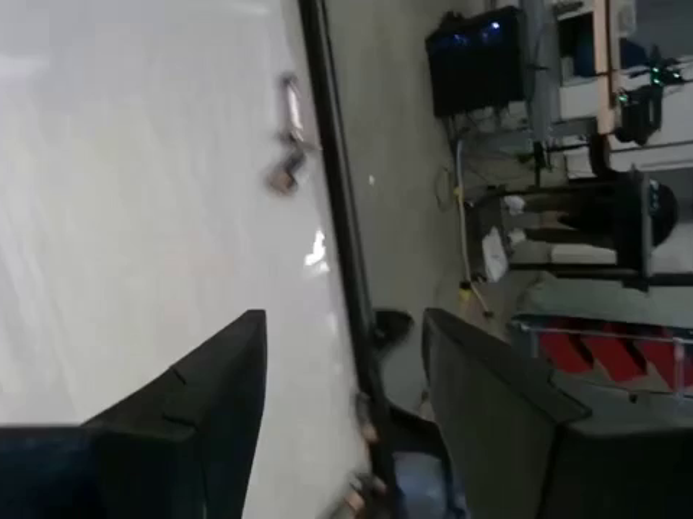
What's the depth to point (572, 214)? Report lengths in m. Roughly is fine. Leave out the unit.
3.32
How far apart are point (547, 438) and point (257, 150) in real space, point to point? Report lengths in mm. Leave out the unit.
326
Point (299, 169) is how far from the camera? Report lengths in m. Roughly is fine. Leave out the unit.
0.39
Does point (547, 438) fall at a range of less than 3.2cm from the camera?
no
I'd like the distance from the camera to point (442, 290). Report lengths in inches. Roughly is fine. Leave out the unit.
116
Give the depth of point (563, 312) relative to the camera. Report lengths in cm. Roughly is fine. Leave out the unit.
391
